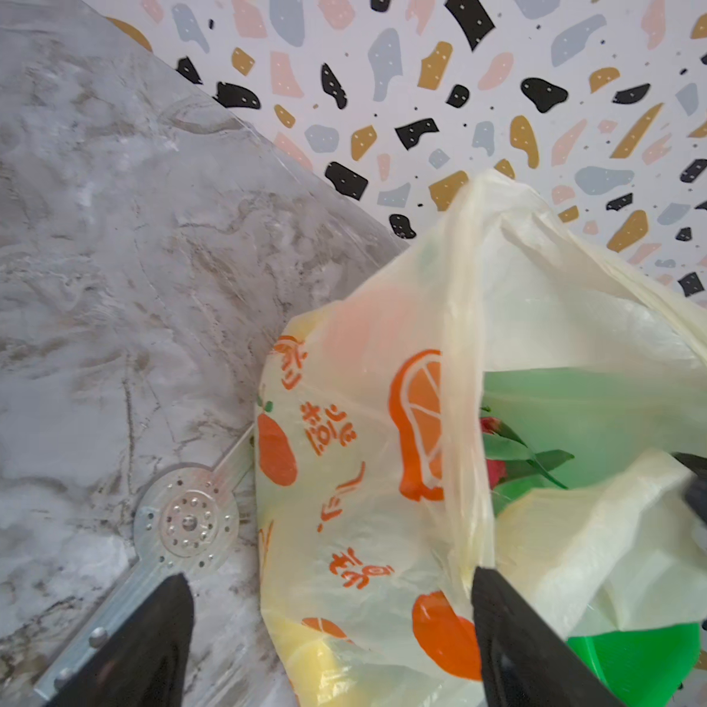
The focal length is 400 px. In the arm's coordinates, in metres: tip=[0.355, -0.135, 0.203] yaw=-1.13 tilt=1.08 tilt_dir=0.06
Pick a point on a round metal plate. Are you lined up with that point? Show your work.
Round metal plate: pixel (186, 521)
Going straight down, the gripper lands at: (139, 603)
Error right in the picture ≈ 0.020 m
Error up in the picture ≈ 0.044 m
Picture right, in the arm's axes = (cos(yaw), sin(yaw)) = (cos(-1.13), sin(-1.13)) = (0.427, -0.904)
Picture up, in the arm's axes = (-sin(yaw), cos(yaw)) = (0.904, 0.427)
Move = error right × picture right + error up × picture up = 0.020 × (0.427, -0.904) + 0.044 × (0.904, 0.427) = (0.048, 0.001) m
Target = tip + move = (0.355, -0.135) + (0.048, 0.001) = (0.403, -0.134) m
Length of the move = √(0.048² + 0.001²) = 0.048 m
Lined up (within 0.02 m)? 0.048 ≥ 0.02, so no
